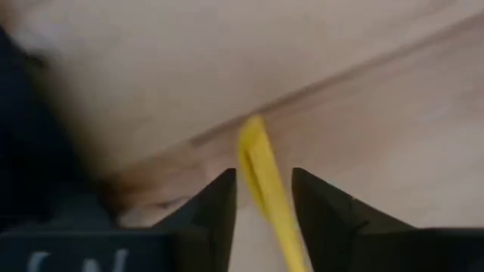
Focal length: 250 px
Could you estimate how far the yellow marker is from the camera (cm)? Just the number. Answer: 12.6
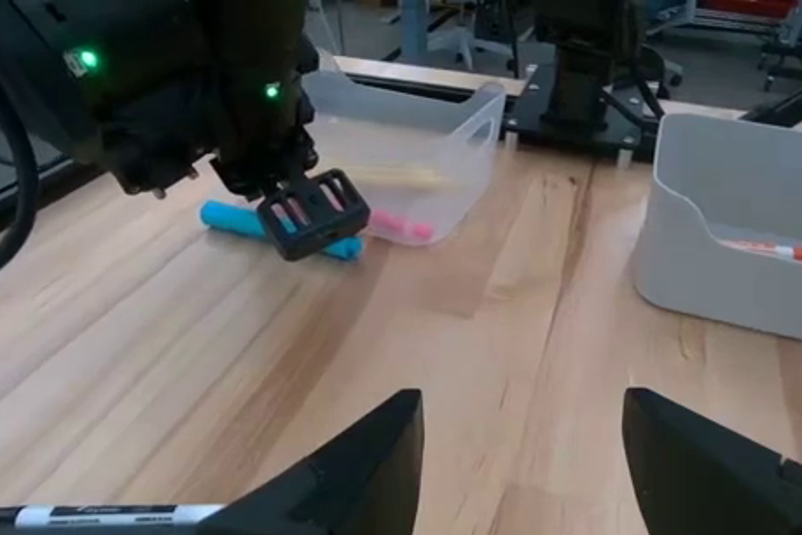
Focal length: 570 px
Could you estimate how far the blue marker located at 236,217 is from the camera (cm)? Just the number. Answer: 39.1
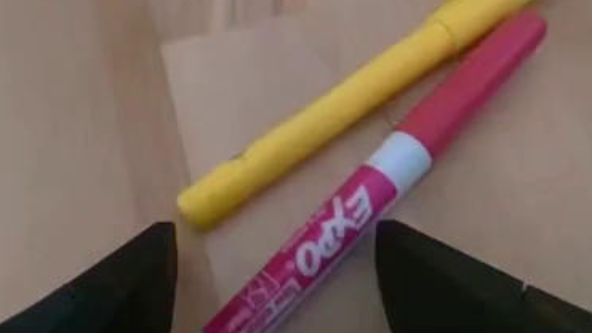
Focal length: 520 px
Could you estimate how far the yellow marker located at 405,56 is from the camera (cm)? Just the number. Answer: 12.4
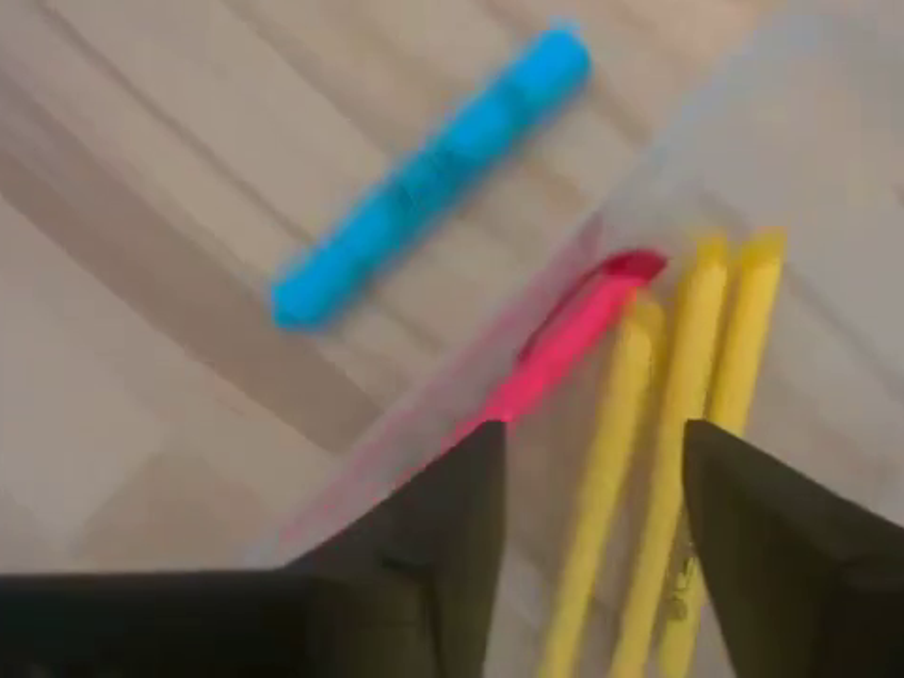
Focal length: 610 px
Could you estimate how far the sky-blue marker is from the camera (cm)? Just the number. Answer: 18.5
